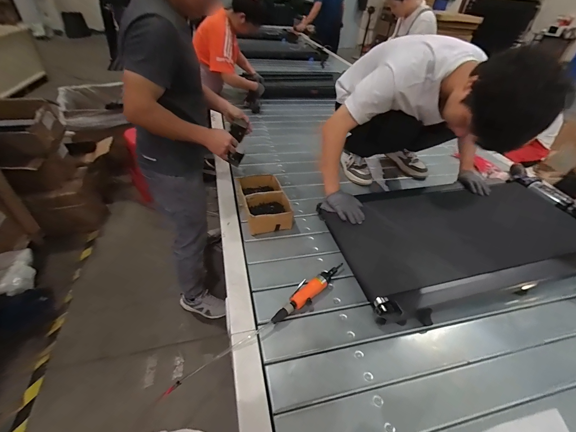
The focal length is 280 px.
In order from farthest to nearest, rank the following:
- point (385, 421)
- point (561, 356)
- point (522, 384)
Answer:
point (561, 356) → point (522, 384) → point (385, 421)

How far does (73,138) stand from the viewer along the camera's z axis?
1934 millimetres

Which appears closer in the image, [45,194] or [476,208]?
[476,208]

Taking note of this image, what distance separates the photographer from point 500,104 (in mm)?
676

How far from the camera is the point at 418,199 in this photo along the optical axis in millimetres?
1125

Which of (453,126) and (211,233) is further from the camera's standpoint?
(211,233)

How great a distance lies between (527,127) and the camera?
695 millimetres

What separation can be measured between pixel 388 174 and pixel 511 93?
2.562ft

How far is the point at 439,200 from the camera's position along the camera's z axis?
1.12 metres

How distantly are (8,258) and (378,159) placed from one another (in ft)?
6.33

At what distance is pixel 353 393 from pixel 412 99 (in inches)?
32.95

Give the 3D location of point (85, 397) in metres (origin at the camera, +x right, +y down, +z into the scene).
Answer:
(-0.902, 0.809, 1.234)

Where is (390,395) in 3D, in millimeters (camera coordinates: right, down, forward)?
(227, 399, 617)

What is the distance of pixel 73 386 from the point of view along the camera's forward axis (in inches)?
49.13

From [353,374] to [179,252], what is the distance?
0.91 meters

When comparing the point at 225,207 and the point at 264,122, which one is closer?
the point at 225,207

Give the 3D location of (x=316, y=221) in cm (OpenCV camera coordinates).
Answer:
(10.9, 2.3, 106.7)

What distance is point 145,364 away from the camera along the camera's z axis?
1.33 m

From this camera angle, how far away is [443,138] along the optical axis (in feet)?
3.84

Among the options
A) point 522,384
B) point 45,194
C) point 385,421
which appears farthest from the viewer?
point 45,194

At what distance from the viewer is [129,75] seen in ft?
2.50

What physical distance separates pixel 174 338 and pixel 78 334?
46.8 centimetres

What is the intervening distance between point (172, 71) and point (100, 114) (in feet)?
5.47
